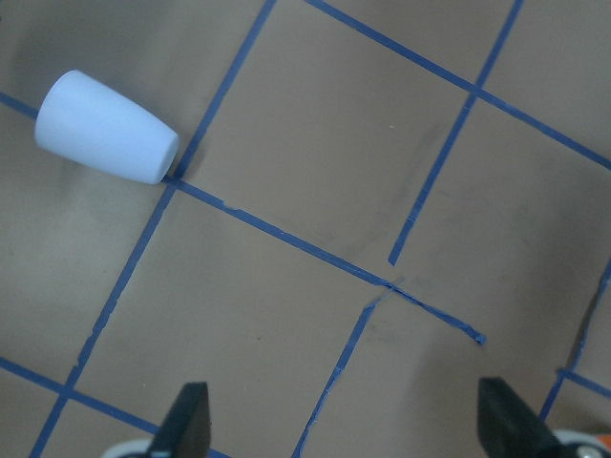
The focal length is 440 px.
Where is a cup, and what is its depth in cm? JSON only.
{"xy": [88, 124], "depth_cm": 38.1}
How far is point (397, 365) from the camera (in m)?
0.486
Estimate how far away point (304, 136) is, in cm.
47.3
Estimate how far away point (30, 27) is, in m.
0.444
